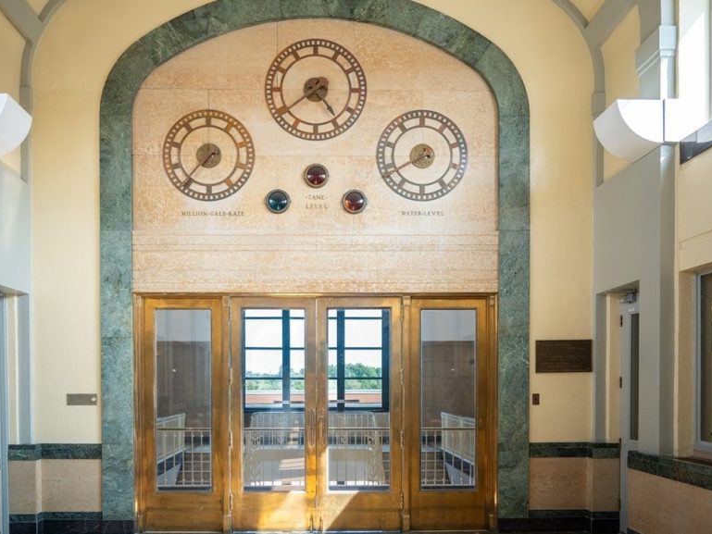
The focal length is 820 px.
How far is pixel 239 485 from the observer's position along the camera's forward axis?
25.3ft

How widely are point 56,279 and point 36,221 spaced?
0.57m

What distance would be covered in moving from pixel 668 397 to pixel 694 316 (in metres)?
0.61

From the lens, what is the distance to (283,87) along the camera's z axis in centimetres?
781

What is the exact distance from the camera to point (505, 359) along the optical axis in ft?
25.6

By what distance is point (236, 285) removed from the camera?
7.71 m

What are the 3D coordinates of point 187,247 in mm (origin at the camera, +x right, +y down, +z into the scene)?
(-1589, -183, 7692)

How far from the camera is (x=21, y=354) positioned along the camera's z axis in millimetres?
7430

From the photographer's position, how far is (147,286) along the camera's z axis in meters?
7.65

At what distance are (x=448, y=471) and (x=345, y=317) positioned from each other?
1.75 metres

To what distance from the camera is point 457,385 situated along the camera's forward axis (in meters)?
7.89

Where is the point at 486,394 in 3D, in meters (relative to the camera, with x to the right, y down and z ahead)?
(1.24, 1.22, 7.88)

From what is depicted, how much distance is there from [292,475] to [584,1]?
5.18m

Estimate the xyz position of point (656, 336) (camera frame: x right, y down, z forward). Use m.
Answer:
(2.20, 0.51, 6.11)

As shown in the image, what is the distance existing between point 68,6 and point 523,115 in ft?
14.5

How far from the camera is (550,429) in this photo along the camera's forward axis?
7.79 metres

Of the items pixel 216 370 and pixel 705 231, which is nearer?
pixel 705 231

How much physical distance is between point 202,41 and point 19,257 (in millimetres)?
2635

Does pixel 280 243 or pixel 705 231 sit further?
pixel 280 243

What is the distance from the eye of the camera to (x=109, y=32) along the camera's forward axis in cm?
771
